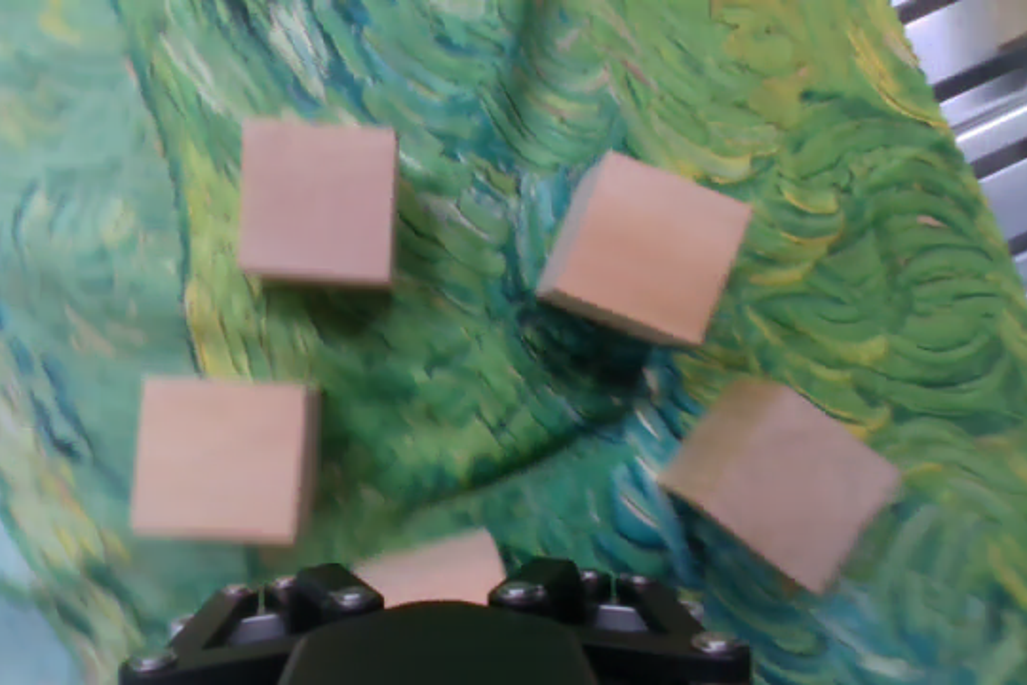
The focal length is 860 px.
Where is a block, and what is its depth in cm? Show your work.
Position in the image: (773, 467)
Opposite edges: (703, 420), (860, 533)
Apparent size = sqrt((860 - 703)^2 + (533 - 420)^2) = 193 px
Actual size: about 7.4 cm
Distance from the camera = focal length * actual size / apparent size = 860 * 7.4 / 193 = 33.0 cm
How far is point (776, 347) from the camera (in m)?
0.386
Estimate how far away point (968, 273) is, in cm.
39.3
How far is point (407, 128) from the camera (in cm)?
38.2
